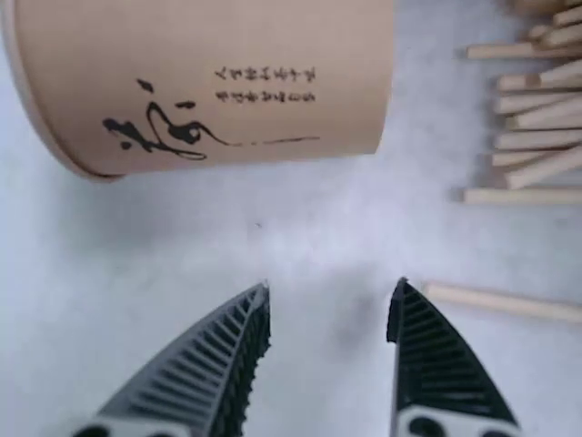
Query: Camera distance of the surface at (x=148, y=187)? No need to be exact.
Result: 170 mm or so.
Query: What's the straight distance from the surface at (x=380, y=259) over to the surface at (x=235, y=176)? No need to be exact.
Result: Around 65 mm, point to point.
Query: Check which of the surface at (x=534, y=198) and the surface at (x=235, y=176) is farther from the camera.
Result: The surface at (x=235, y=176) is further.
